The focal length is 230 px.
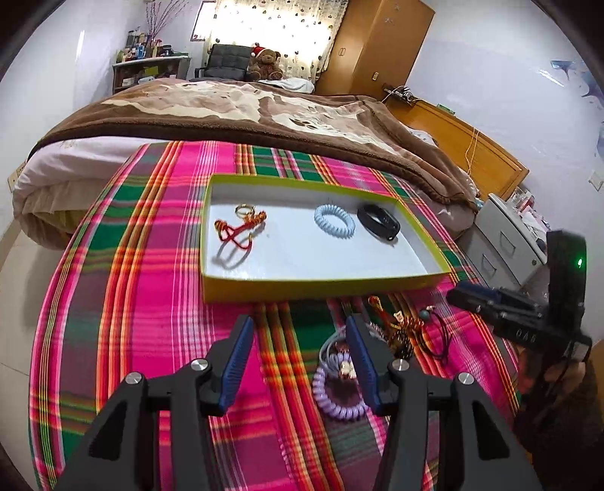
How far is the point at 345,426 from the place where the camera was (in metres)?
0.133

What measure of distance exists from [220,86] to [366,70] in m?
1.274

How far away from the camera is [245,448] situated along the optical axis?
108 mm

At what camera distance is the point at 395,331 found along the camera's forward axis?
0.186 m

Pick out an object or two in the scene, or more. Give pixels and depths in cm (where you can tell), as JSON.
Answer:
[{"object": "pale blue coil band", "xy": [334, 226]}, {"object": "gold ring", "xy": [245, 209]}, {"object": "red knotted cord", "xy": [238, 231]}, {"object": "black band", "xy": [378, 222]}, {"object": "purple coil band", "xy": [338, 400]}, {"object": "tray", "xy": [325, 281], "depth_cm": 17.9}]

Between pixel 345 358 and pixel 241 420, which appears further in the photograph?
pixel 345 358

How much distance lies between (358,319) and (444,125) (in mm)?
1805

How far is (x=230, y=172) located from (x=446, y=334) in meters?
0.354

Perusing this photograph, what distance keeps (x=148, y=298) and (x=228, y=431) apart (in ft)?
0.378

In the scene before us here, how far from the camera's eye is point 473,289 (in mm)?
205

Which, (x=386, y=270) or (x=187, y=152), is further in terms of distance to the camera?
(x=187, y=152)

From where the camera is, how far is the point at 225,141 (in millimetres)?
472

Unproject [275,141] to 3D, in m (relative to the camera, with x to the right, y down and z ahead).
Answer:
(-0.054, -0.286, 0.508)

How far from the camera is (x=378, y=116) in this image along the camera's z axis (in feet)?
4.345

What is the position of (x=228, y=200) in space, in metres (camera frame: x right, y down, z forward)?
(-0.082, -0.070, 0.259)

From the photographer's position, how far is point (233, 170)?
1.037 feet

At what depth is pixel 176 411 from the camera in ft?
0.169

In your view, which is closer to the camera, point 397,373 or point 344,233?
point 397,373
